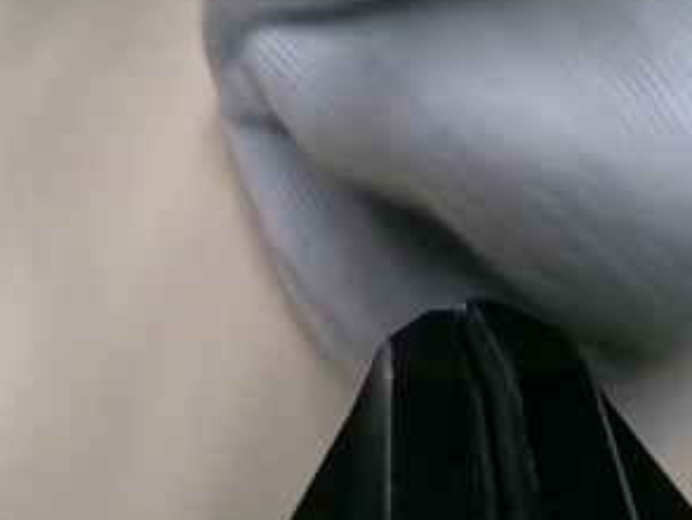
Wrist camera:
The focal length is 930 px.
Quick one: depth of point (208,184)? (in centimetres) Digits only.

14.5

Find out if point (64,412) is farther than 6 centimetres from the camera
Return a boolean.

True

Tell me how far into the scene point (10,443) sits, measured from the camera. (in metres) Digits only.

0.132

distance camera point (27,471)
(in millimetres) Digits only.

129

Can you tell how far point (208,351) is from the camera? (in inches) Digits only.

5.2

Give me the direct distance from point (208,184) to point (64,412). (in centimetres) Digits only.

4.0

